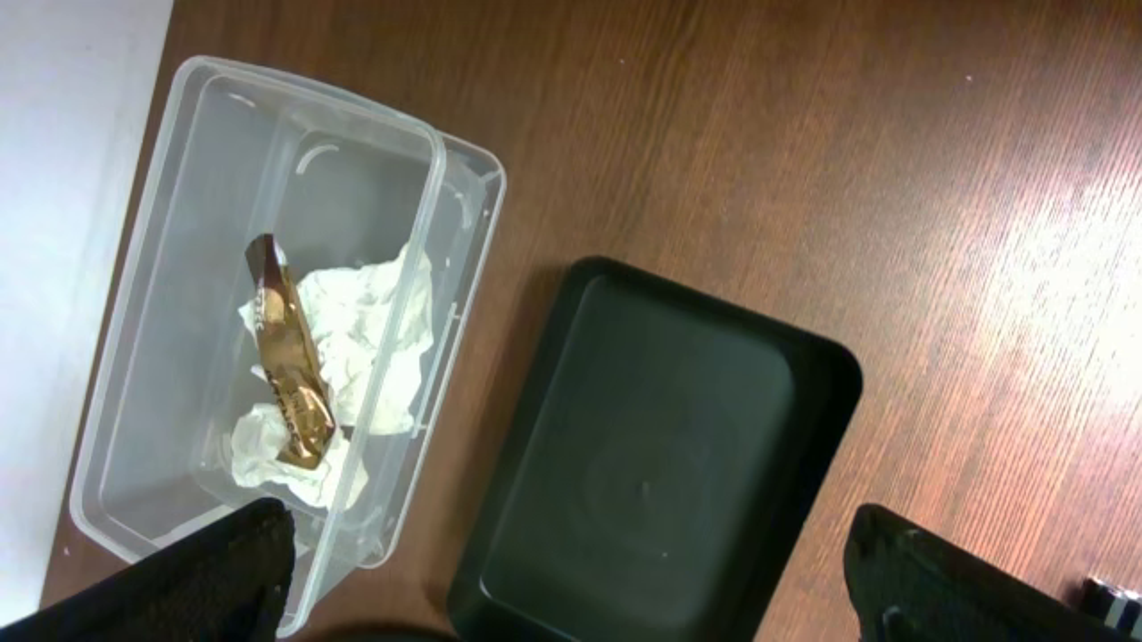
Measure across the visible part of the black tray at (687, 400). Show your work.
Real span ≈ 20.1 cm
Edge pixels: (506, 437), (792, 544)
Span in pixels = √((792 - 506)² + (544 - 437)²) = 305 px
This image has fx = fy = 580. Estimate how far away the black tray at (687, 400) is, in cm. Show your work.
Depth = focal length × real span / span in pixels = 580 × 20.1 / 305 = 38.2 cm
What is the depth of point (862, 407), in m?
0.364
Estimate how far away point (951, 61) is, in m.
0.345
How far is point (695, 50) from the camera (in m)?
0.379
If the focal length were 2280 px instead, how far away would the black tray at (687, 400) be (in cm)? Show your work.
Depth = focal length × real span / span in pixels = 2280 × 20.1 / 305 = 150.3 cm
